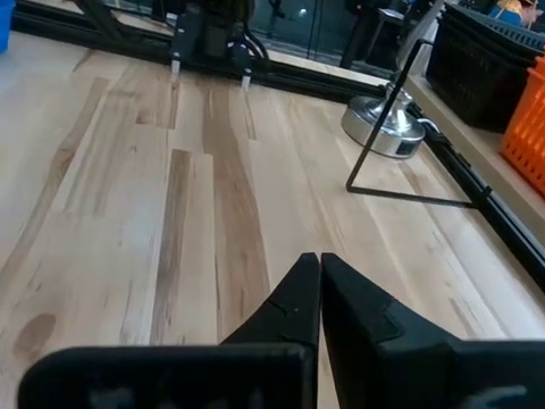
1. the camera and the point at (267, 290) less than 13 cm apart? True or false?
False.
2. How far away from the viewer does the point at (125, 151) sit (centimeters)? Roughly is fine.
38 cm.
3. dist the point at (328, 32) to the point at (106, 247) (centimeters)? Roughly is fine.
318 cm.
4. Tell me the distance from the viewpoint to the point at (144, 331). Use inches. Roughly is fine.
10 in.
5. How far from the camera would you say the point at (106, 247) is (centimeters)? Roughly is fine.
29 cm.
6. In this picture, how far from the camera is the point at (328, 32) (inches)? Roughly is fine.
120 in.
